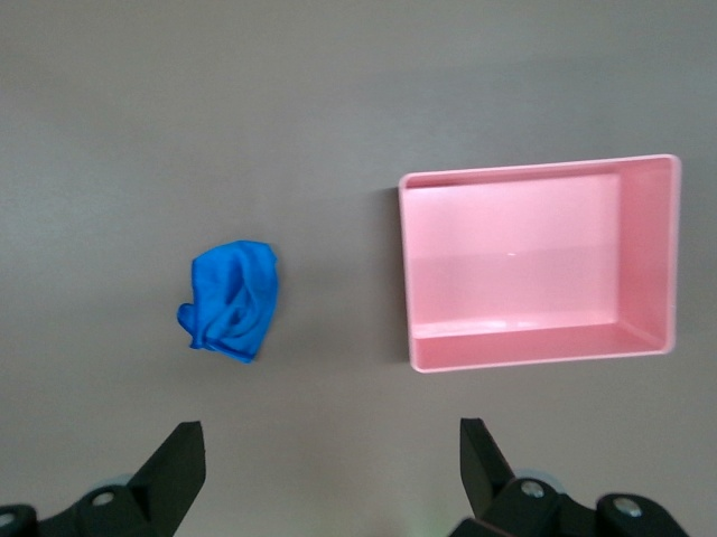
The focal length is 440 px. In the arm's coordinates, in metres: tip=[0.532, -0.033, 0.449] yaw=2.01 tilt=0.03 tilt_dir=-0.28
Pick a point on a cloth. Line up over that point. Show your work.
Cloth: at (235, 280)
Where the gripper would land: (356, 268)
Error right in the picture ≈ -0.160 m
Error up in the picture ≈ -0.008 m
Picture right, in the arm's axes = (cos(yaw), sin(yaw)) = (cos(2.01), sin(2.01)) = (-0.425, 0.905)
Picture up, in the arm's axes = (-sin(yaw), cos(yaw)) = (-0.905, -0.425)
Move = error right * picture right + error up * picture up = -0.160 * (-0.425, 0.905) + (-0.008) * (-0.905, -0.425) = (0.075, -0.141) m
New position = tip + move = (0.532, -0.033) + (0.075, -0.141) = (0.607, -0.174) m
Length of the move = sqrt(0.075^2 + (-0.141)^2) = 0.160 m
Already lined up (within 0.02 m)? 0.160 >= 0.02, so no
